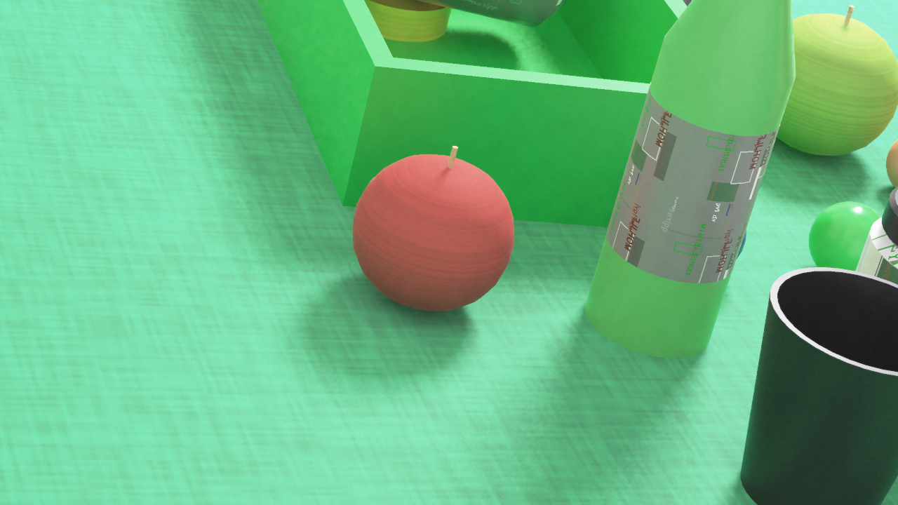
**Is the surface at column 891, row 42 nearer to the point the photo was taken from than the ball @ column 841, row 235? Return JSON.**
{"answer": false}

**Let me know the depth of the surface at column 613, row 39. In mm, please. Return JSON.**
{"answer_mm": 1323}

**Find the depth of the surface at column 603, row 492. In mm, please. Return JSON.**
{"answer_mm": 968}

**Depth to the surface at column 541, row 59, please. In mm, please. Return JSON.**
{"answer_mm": 1339}

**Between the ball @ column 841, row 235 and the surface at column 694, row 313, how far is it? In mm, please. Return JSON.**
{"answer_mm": 129}

